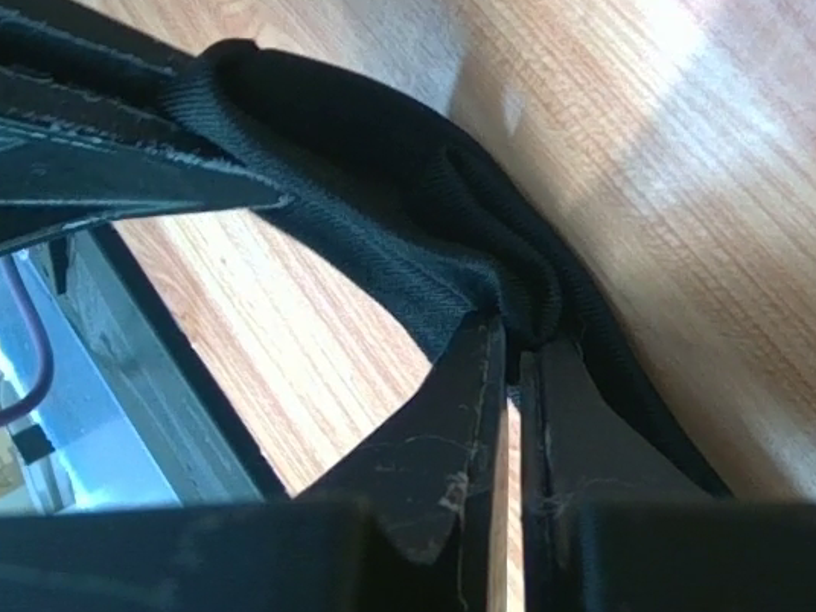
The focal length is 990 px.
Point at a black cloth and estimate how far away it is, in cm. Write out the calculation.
Location: (405, 207)
Edges: (211, 48), (702, 455)
Apparent span = √((702 − 211)² + (455 − 48)²) = 638 px
Actual span ≈ 9.1 cm
Distance from the camera = focal length × actual span ÷ apparent span = 990 × 9.1 ÷ 638 = 14.1 cm
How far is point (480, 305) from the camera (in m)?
0.145
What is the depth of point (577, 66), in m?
0.125
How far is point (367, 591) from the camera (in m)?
0.040
